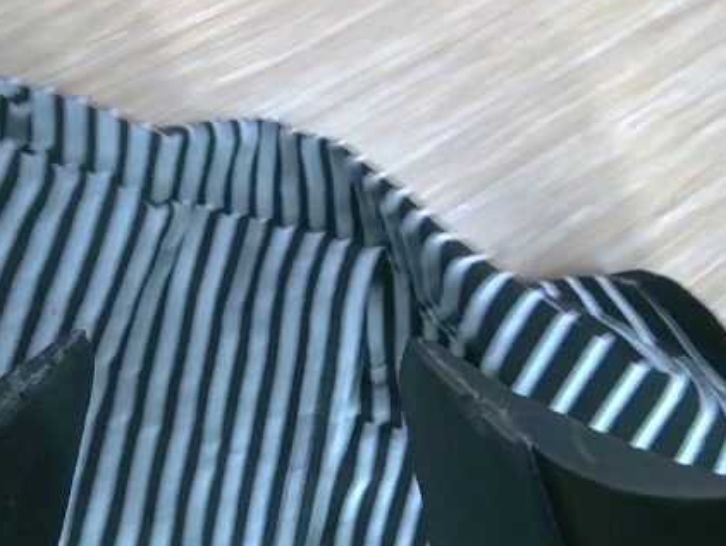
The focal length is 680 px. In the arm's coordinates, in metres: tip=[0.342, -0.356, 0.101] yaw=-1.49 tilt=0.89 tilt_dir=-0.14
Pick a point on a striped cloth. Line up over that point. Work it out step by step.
Striped cloth: at (248, 276)
Going straight down, the gripper lands at: (193, 316)
Error right in the image ≈ 0.019 m
Error up in the image ≈ 0.013 m
Image right, in the arm's axes = (cos(yaw), sin(yaw)) = (cos(-1.49), sin(-1.49)) = (0.081, -0.997)
Image up, in the arm's axes = (-sin(yaw), cos(yaw)) = (0.997, 0.081)
Move = error right · image right + error up · image up = 0.019 · (0.081, -0.997) + 0.013 · (0.997, 0.081) = (0.014, -0.018) m
Target = tip + move = (0.342, -0.356) + (0.014, -0.018) = (0.356, -0.374) m
Length of the move = √(0.014² + (-0.018)²) = 0.023 m
Lined up to begin with (within 0.02 m)? 0.023 ≥ 0.02, so no
